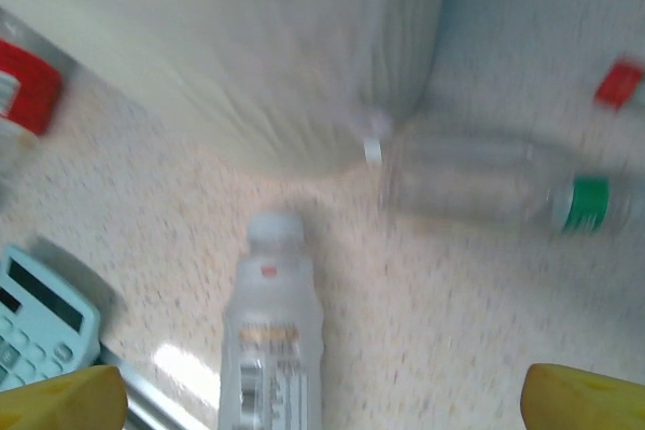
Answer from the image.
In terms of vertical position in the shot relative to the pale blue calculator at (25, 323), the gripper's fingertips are further down.
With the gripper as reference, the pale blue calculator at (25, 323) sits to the left.
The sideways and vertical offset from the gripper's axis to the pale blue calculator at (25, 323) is 9.6 inches to the left and 5.9 inches down.
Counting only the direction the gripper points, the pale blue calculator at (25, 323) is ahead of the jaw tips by 8.2 inches.
